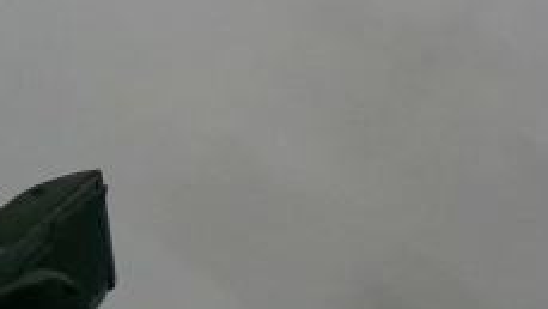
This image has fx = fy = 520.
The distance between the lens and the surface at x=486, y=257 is 15.7 cm.
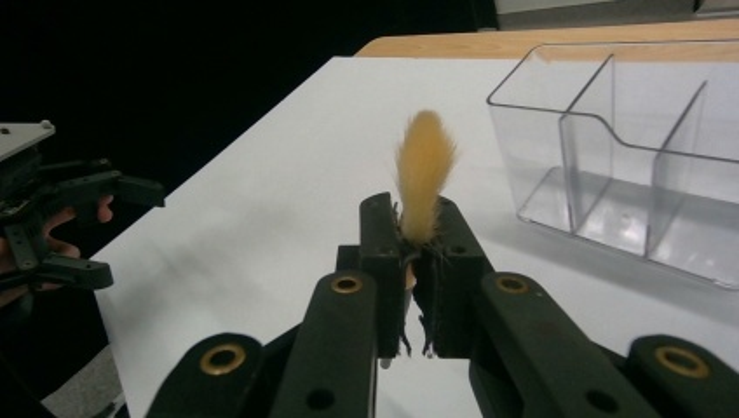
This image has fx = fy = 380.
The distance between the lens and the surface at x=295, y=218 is 39.1 cm.
